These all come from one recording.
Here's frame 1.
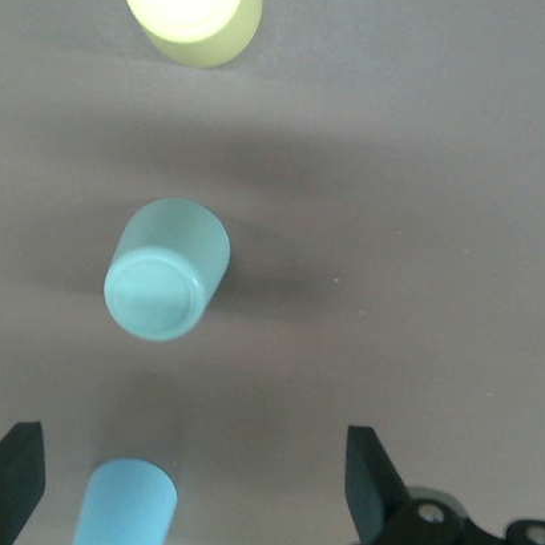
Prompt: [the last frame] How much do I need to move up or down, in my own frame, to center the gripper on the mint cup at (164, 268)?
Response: Up by 0.037 m.

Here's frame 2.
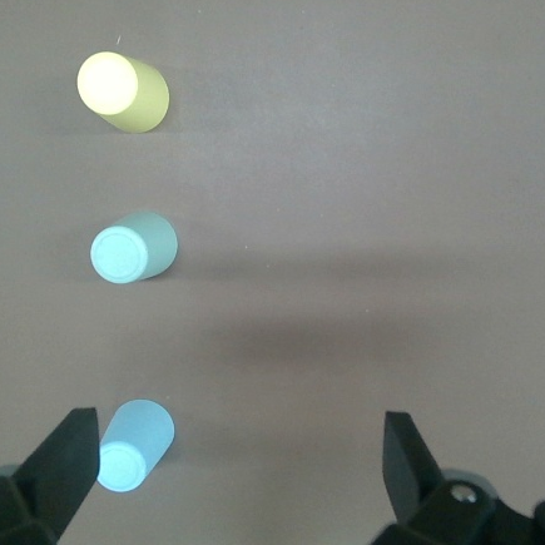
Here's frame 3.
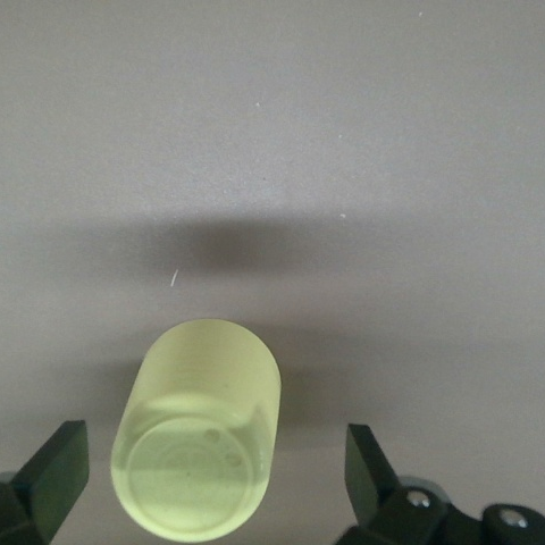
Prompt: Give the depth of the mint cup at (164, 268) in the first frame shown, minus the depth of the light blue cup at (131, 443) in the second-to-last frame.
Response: -0.225 m.

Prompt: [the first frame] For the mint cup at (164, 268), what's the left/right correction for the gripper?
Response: Left by 0.025 m.

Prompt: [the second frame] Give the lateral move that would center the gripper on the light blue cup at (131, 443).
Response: Left by 0.137 m.

